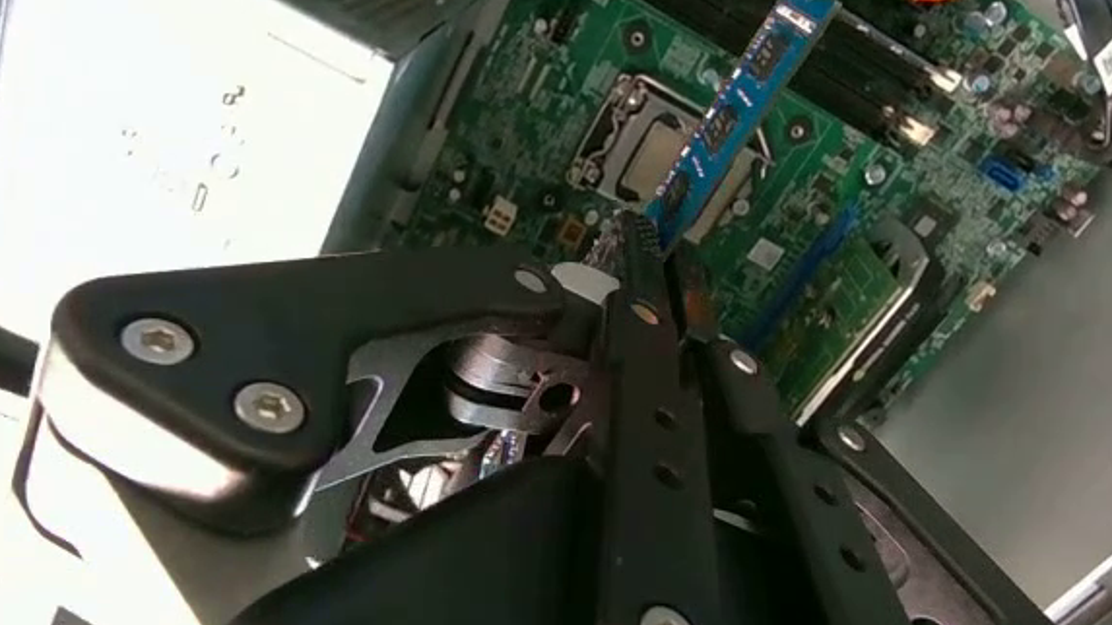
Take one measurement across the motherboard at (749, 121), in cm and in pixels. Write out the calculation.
Actual span ~ 24.5 cm
Edges: (508, 8), (1029, 254)
Span in pixels = sqrt((1029 - 508)**2 + (254 - 8)**2) = 576 px
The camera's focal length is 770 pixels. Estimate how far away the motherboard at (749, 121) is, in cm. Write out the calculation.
Distance from the camera = focal length * actual span / span in pixels = 770 * 24.5 / 576 = 32.8 cm
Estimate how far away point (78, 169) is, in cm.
17.8
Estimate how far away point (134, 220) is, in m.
0.184
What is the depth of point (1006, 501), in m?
0.295
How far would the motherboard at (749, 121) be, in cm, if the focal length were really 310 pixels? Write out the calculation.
Distance from the camera = focal length * actual span / span in pixels = 310 * 24.5 / 576 = 13.2 cm
